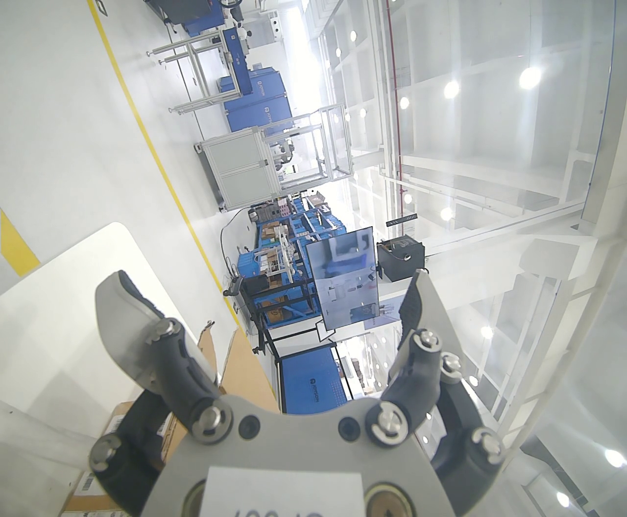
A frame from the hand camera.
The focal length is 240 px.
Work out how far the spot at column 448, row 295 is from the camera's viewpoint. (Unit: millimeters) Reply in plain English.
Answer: In camera coordinates, the spot at column 448, row 295 has a depth of 4168 millimeters.
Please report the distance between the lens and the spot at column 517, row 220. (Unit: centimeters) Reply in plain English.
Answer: Seen from the camera, the spot at column 517, row 220 lies at a depth of 380.6 centimeters.
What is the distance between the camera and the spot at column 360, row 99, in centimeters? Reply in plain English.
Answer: From the lens, the spot at column 360, row 99 is about 692.8 centimeters away.
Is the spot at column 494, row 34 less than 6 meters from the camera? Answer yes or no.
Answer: Yes
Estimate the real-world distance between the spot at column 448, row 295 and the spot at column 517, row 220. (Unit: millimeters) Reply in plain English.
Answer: A straight line from the spot at column 448, row 295 to the spot at column 517, row 220 would be 1709 millimeters long.
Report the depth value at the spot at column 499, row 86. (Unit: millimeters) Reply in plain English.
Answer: Looking through the camera, the spot at column 499, row 86 is about 3402 millimeters away.
